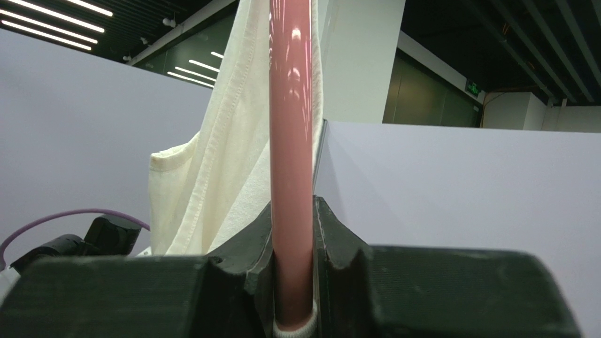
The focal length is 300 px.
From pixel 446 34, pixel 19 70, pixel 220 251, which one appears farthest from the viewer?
pixel 446 34

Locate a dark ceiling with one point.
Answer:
(493, 35)

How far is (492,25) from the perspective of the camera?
2530 millimetres

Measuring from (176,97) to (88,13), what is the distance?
332.9 centimetres

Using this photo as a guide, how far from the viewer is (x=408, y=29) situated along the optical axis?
2.975 meters

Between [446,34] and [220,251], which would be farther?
[446,34]

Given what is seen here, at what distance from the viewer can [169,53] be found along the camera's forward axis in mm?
3564

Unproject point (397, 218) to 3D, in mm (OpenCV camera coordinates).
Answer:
(305, 153, 909)

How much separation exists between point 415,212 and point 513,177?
0.257 meters

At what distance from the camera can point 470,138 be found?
31.04 inches

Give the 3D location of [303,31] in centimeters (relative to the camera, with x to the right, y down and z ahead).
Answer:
(0.2, -4.1, 9.1)

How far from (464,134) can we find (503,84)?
3649 millimetres

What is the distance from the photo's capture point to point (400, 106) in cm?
315.7

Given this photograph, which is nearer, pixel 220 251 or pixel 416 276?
pixel 416 276

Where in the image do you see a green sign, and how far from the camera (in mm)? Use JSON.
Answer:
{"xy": [471, 88], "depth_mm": 3732}

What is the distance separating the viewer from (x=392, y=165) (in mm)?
950

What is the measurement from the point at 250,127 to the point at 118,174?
2.573 feet

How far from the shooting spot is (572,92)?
3456 millimetres

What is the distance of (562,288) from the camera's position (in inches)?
23.91
